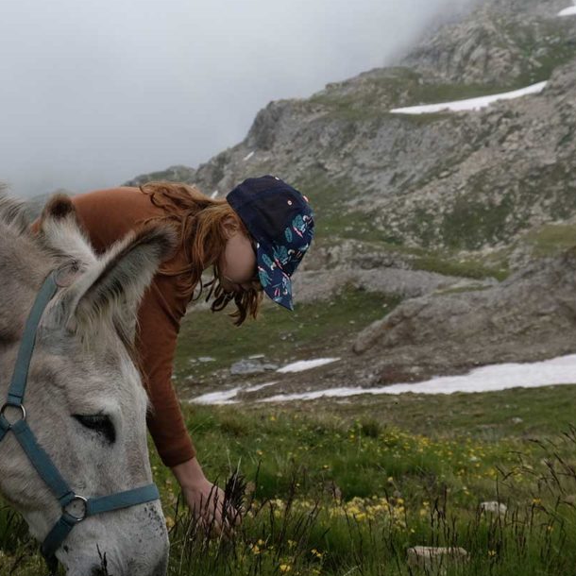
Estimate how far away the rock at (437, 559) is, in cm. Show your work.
Opposite edges: (406, 554), (467, 556)
Actual span ≈ 33.9 cm
Apparent span = √((467 − 406)² + (556 − 554)²) = 61 px
Focal length ≈ 810 px
Distance = focal length × actual span / apparent span = 810 × 33.9 / 61 = 450.1 cm
